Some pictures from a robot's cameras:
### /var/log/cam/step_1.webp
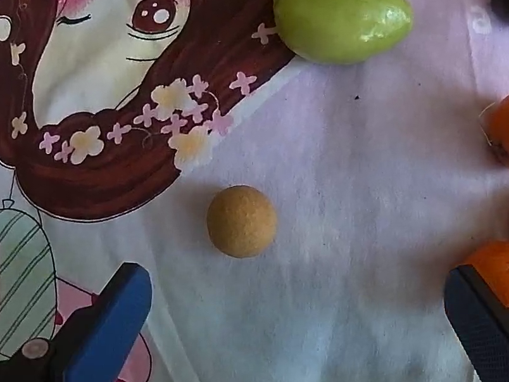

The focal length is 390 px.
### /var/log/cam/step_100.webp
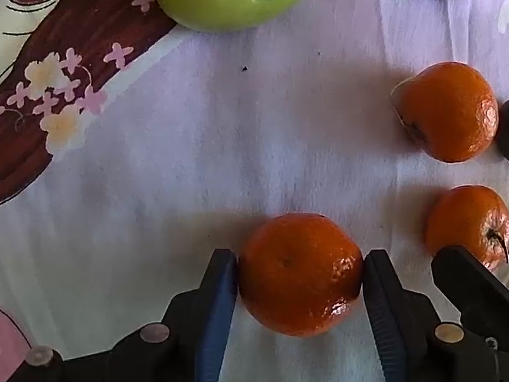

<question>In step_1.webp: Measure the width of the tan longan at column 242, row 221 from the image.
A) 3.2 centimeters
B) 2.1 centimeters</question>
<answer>B</answer>
